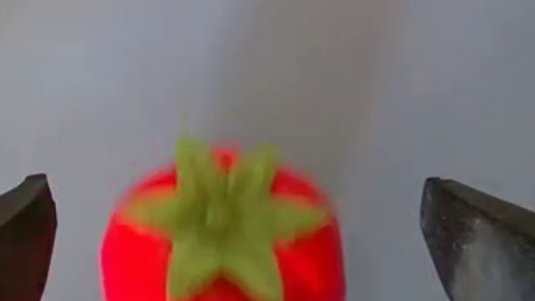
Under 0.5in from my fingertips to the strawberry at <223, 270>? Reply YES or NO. NO
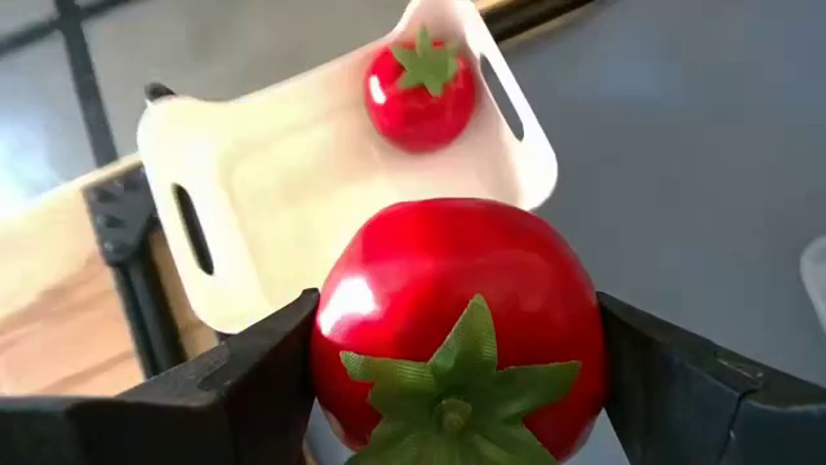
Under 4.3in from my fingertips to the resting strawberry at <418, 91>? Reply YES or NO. NO
